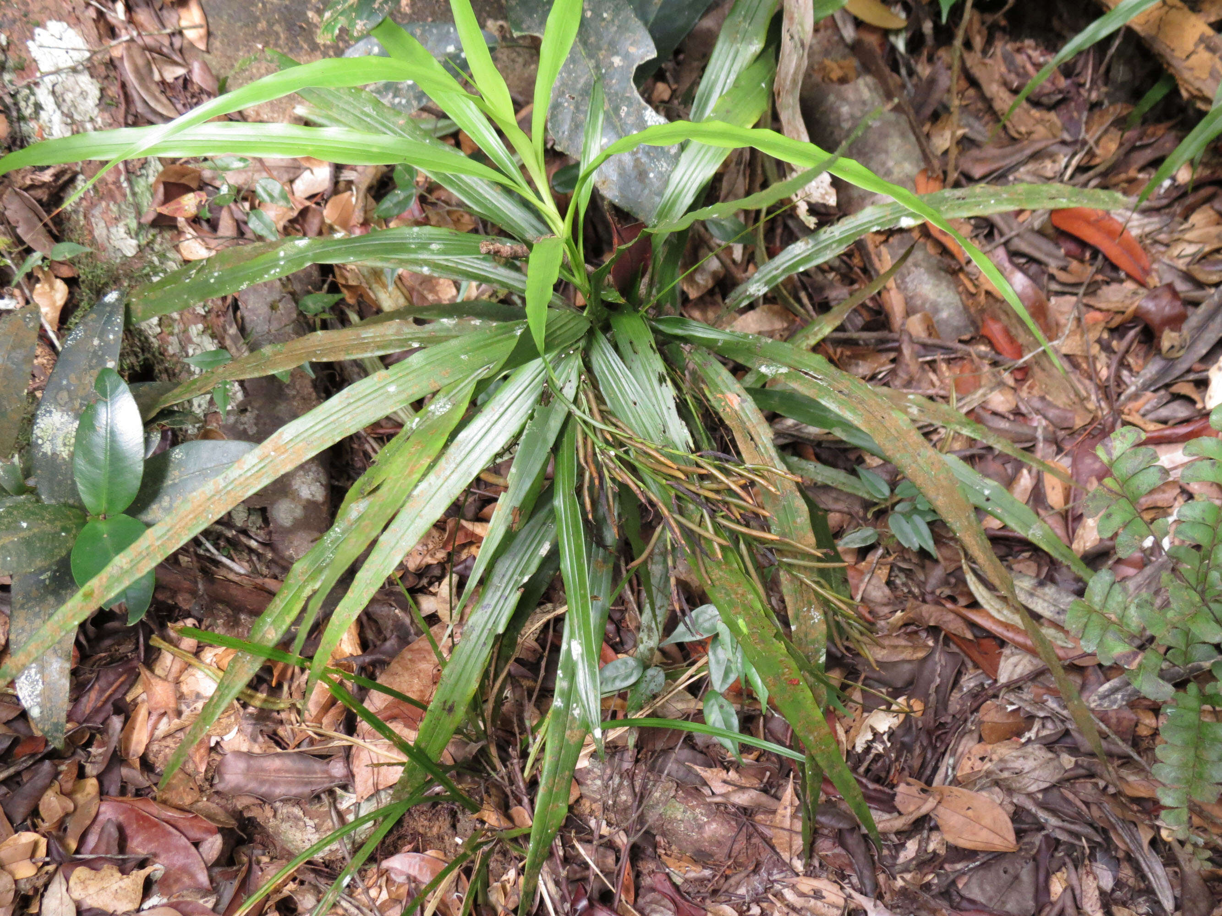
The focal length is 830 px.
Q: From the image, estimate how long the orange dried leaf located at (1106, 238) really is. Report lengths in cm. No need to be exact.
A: 10 cm, roughly.
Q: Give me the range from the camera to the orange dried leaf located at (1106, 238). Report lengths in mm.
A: The depth is 698 mm.
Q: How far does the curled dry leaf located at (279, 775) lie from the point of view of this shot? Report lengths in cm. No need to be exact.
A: Estimated at 64 cm.
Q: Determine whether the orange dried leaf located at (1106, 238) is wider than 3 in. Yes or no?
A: No
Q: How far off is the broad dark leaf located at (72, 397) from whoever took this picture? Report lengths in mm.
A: About 567 mm.
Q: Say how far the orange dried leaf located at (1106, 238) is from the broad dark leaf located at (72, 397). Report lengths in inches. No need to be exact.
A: Around 32 in, point to point.
